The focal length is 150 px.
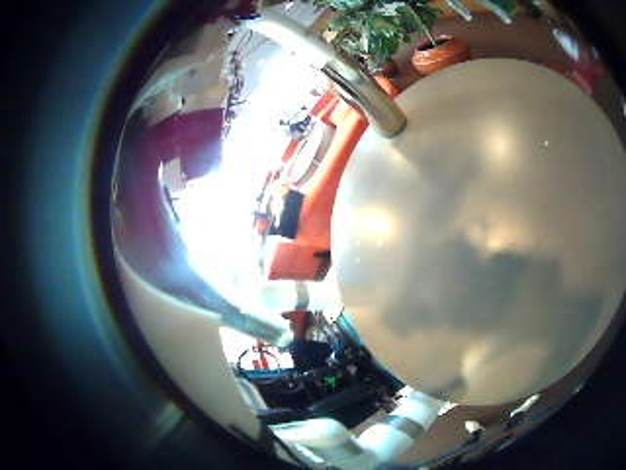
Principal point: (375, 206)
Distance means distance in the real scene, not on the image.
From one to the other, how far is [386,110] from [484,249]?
39.5 cm

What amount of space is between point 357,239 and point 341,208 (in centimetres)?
13.9

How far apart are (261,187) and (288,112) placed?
101.64 inches

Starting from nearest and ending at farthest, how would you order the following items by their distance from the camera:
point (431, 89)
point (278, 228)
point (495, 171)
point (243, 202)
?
point (495, 171) → point (431, 89) → point (278, 228) → point (243, 202)

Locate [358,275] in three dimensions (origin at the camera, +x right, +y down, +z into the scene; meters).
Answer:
(-0.042, 0.172, 0.348)

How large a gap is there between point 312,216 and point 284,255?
692 millimetres

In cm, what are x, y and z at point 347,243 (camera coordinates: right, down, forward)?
(-8.2, 10.6, 41.1)

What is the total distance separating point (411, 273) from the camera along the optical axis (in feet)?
0.872

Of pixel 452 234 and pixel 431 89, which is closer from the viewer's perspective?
pixel 452 234

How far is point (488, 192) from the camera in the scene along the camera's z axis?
0.218 meters

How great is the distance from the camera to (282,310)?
1.032 feet

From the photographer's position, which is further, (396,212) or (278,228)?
(278,228)

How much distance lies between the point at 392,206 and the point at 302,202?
93.9cm

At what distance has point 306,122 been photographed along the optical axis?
420.8 centimetres

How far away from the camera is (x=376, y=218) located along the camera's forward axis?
1.210ft

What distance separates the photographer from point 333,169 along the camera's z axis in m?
0.933

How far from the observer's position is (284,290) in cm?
33.8

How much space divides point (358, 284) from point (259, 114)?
18.102 ft

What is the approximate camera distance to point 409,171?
34.8cm

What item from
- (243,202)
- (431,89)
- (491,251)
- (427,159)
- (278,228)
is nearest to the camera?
(491,251)

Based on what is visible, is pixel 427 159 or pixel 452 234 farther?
pixel 427 159

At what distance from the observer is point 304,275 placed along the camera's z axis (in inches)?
61.72

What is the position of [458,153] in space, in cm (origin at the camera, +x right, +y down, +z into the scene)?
(17.7, -11.3, 27.7)
